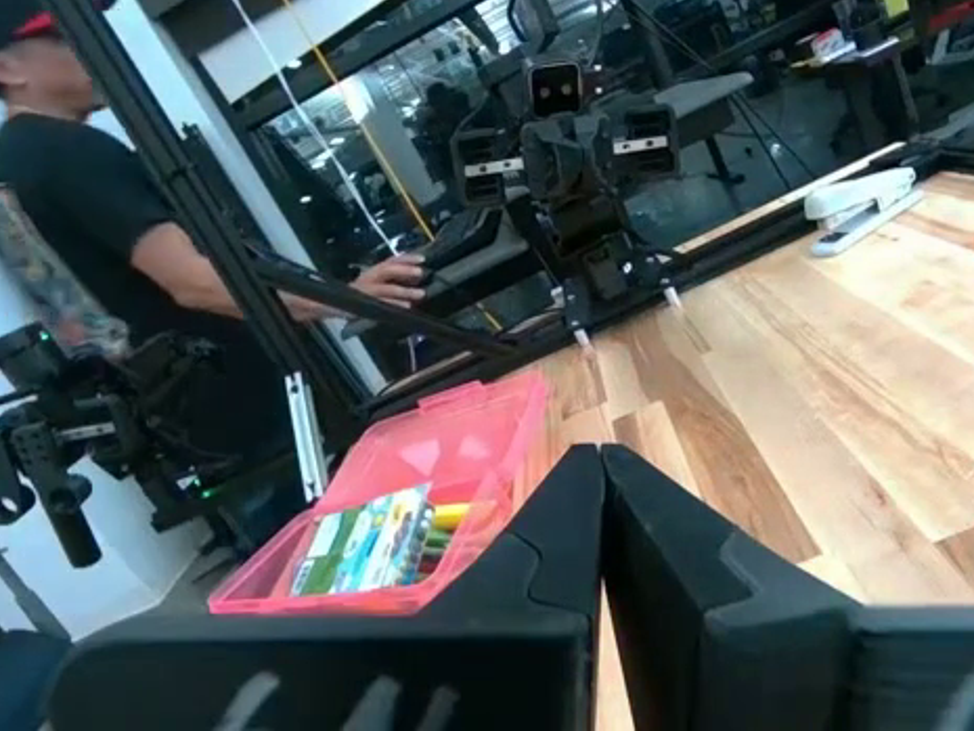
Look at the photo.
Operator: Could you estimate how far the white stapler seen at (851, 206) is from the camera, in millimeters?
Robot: 656 millimeters
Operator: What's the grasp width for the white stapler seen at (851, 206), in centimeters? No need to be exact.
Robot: 5 centimeters
